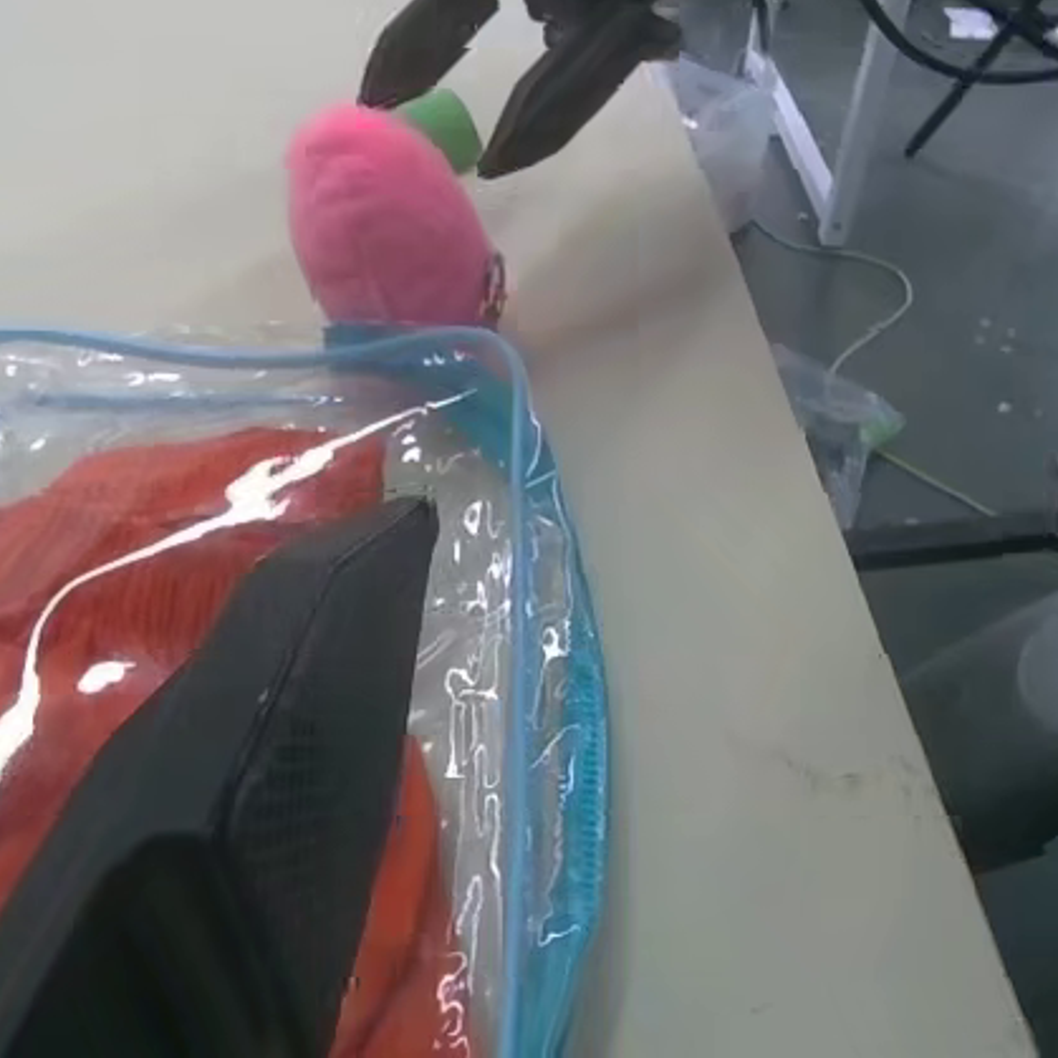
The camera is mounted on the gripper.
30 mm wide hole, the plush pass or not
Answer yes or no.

No

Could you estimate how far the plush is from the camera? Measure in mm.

Around 307 mm.

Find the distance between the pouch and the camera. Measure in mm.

Approximately 277 mm.

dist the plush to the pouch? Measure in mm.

About 135 mm, straight-line.

